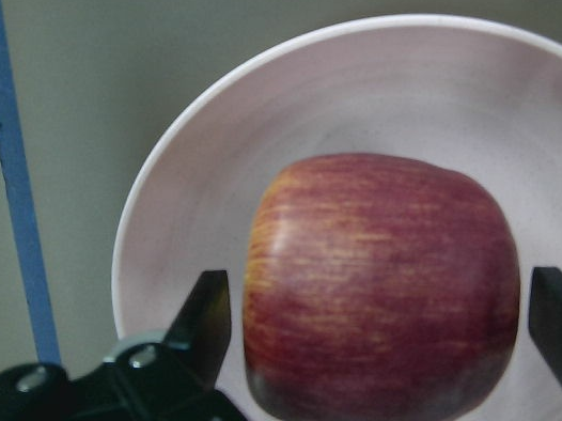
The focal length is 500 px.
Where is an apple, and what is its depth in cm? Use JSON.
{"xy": [381, 287], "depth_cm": 10.8}
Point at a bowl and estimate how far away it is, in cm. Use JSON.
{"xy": [484, 99], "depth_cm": 16.0}
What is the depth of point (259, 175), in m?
0.173
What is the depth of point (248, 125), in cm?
15.9
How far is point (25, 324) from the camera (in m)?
0.203
